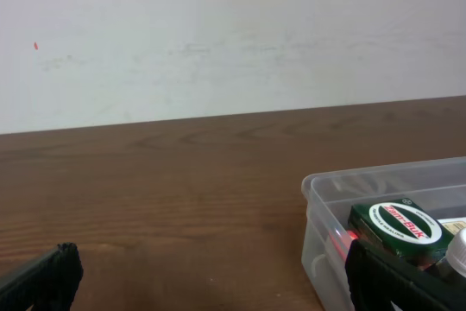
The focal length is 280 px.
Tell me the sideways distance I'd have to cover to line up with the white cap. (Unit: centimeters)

15.2 cm to the right.

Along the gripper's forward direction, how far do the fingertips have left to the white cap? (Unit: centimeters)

5.2 cm.

